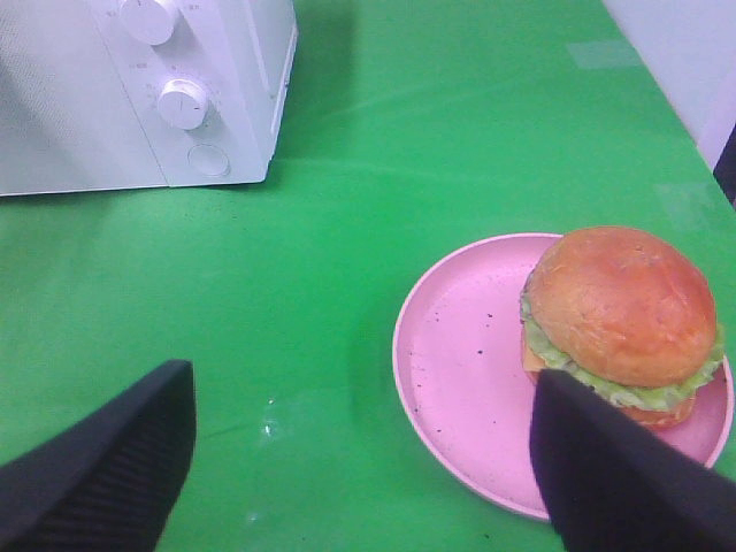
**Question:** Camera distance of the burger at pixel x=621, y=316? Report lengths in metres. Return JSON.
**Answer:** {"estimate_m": 0.31}

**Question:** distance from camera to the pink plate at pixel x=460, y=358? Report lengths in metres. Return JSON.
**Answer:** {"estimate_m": 0.40}

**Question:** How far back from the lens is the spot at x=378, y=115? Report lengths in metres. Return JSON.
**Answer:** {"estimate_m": 0.60}

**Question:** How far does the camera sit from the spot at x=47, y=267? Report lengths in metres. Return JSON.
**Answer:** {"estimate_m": 0.50}

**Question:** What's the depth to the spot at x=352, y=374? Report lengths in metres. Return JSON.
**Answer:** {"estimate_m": 0.41}

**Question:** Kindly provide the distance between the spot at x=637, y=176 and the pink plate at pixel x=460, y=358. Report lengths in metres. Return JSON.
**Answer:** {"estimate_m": 0.25}

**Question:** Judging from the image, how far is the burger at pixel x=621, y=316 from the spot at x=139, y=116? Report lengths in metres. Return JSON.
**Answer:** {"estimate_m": 0.39}

